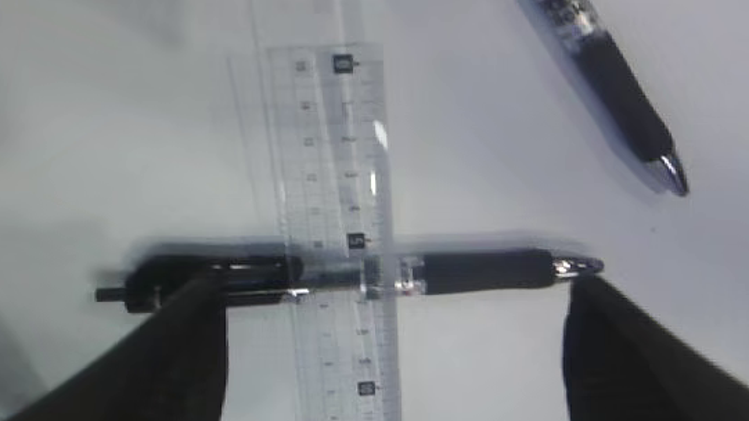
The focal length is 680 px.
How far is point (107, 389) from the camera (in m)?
0.082
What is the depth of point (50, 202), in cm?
19.4
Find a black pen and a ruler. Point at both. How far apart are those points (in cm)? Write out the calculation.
Black pen: pixel (252, 280), depth: about 19.5 cm
Ruler: pixel (323, 92), depth: about 19.2 cm
Gap across the image: about 5.7 cm
Depth gap = 19.5 - 19.2 = 0.3 cm
Total distance = sqrt(gap across the image^2 + depth gap^2) = sqrt(5.7^2 + 0.3^2) = 5.7 cm
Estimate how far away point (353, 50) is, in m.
0.190
